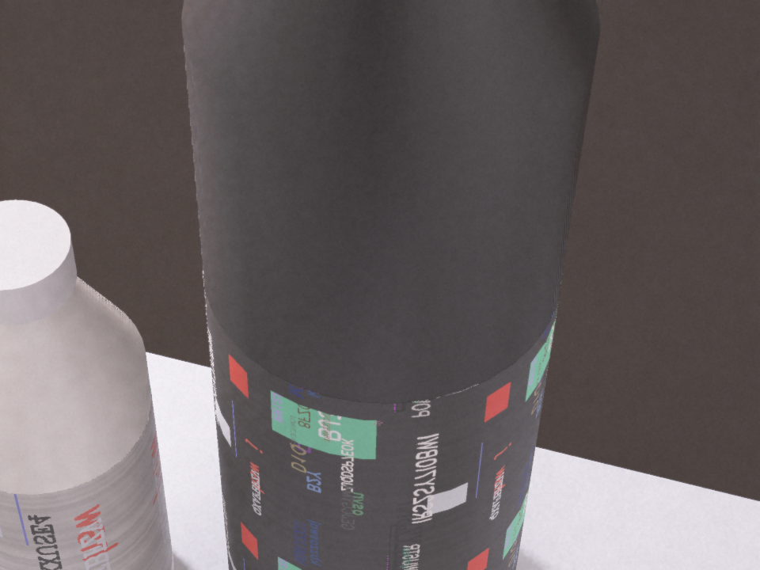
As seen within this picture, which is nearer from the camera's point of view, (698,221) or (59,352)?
(59,352)

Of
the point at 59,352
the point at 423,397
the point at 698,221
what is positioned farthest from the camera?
the point at 698,221

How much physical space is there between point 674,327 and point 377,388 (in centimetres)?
67.8

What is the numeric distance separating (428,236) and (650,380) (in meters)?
0.753

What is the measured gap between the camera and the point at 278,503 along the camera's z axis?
419mm

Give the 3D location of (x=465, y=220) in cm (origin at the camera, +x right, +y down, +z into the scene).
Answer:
(1.7, -1.3, 33.5)

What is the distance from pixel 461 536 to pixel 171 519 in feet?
0.466

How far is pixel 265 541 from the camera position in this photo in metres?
0.439

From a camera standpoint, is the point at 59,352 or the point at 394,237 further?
the point at 59,352

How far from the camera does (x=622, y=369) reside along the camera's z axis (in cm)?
106.7

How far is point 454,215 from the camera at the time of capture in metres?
0.332

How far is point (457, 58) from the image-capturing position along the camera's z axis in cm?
31.3

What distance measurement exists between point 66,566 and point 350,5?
21.3cm

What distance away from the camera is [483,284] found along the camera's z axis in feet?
1.158

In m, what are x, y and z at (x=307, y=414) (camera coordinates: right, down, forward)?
(-0.017, 0.030, 0.384)

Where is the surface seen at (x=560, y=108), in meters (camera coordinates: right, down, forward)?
(0.036, -0.035, 0.330)

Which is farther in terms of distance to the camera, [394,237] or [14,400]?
[14,400]

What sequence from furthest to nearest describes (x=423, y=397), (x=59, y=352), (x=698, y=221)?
(x=698, y=221) → (x=59, y=352) → (x=423, y=397)

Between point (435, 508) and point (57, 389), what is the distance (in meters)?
0.099

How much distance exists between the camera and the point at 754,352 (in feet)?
3.347

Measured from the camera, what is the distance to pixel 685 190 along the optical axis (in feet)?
3.081

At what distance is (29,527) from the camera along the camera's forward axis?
0.440m

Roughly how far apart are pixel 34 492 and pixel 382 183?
157 mm
